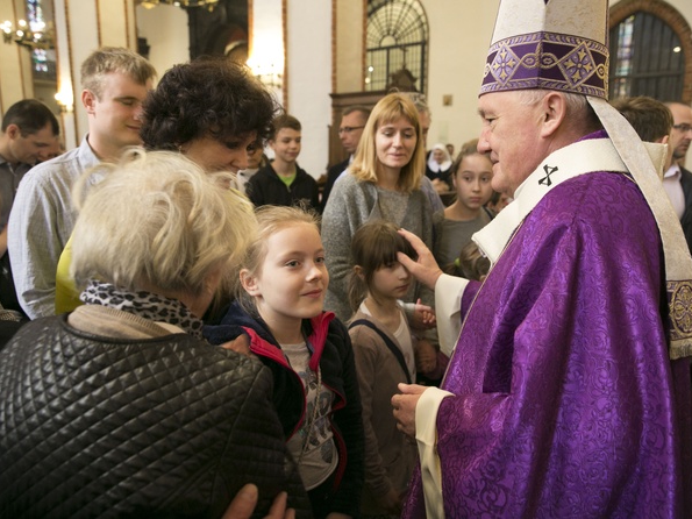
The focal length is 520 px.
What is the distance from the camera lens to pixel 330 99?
22.2 feet

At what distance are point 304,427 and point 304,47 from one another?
6279 mm

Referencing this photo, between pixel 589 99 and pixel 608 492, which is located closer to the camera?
pixel 608 492

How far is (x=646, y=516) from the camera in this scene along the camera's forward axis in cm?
104

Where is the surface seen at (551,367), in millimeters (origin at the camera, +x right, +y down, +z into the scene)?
(420, 219, 1066)

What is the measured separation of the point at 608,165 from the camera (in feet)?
4.08

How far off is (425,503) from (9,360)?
1.02 metres

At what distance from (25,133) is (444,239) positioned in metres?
2.74

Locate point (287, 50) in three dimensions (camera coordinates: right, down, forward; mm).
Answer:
(-769, -2764, 6948)

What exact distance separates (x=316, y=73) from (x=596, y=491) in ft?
21.4

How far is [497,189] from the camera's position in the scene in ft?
4.80

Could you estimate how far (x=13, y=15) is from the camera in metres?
15.4

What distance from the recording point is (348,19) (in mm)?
6648

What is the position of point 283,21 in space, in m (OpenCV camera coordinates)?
(-0.82, -3.09, 6.83)

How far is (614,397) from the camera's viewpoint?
3.39 feet

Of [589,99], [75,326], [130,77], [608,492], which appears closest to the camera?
[75,326]

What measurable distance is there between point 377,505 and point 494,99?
1.34m

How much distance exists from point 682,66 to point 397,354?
10.6 meters

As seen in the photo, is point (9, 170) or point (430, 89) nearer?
point (9, 170)

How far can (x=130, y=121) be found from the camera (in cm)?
197

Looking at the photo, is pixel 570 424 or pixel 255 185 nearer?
pixel 570 424

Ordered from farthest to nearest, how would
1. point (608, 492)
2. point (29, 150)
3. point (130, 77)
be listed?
point (29, 150) → point (130, 77) → point (608, 492)

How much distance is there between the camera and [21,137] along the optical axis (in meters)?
3.38
